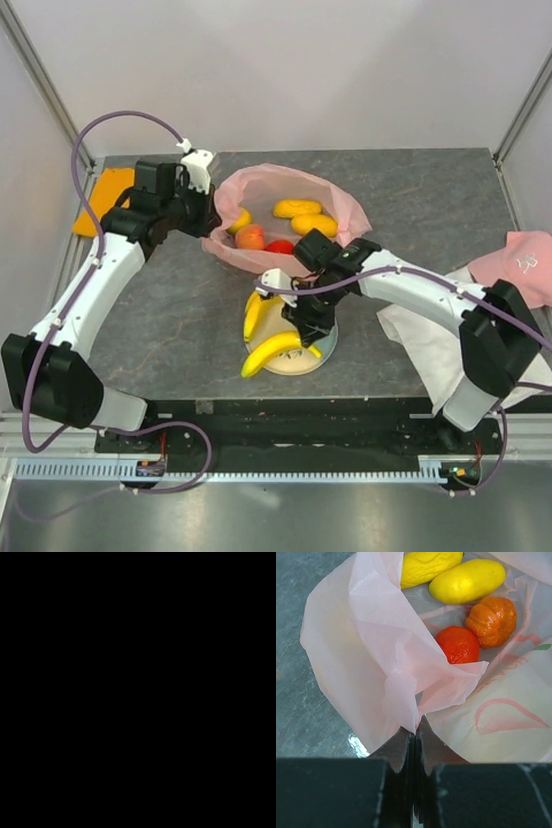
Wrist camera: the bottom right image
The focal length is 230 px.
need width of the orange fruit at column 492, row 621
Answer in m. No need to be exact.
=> It measures about 0.07 metres.
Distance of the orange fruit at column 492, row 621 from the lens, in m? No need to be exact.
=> 0.33 metres, roughly.
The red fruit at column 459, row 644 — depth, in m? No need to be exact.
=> Roughly 0.32 metres from the viewpoint.
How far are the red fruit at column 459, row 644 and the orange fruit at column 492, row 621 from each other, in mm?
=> It comes to 64 millimetres.
